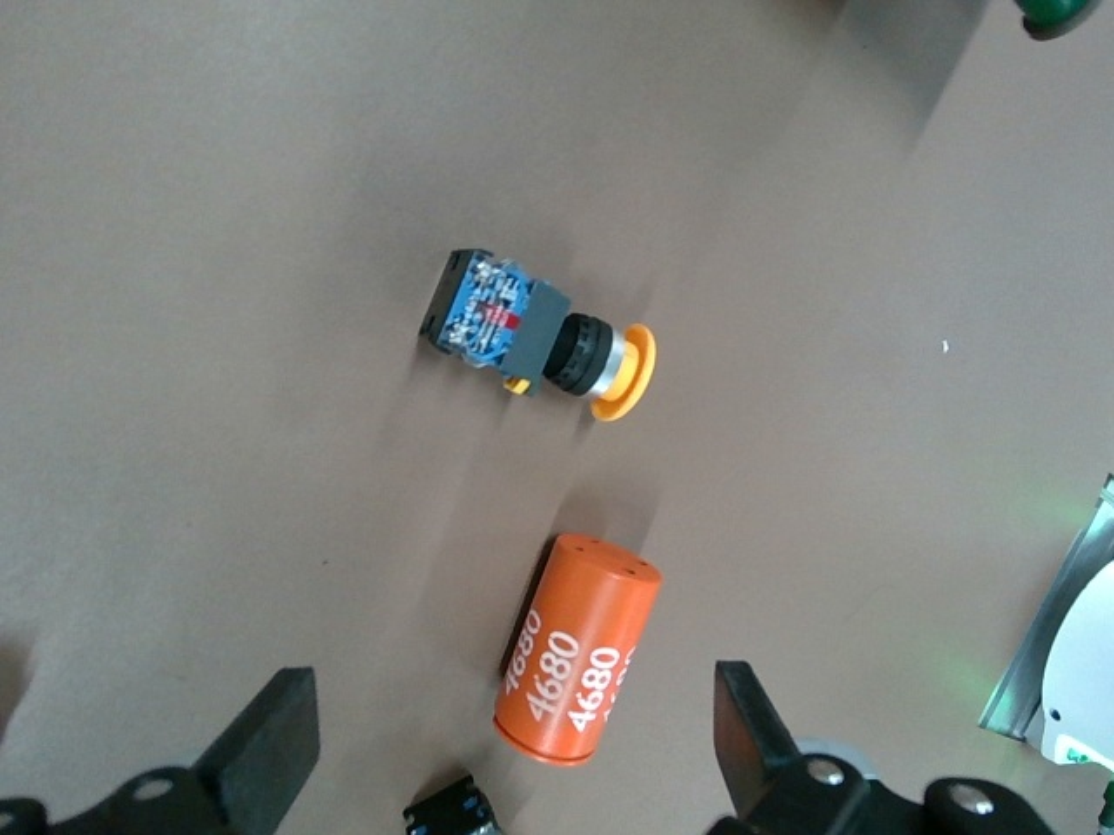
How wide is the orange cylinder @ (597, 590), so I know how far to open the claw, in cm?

4.3 cm

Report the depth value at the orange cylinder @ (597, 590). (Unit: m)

0.254 m

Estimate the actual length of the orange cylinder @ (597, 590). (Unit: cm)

8.7 cm

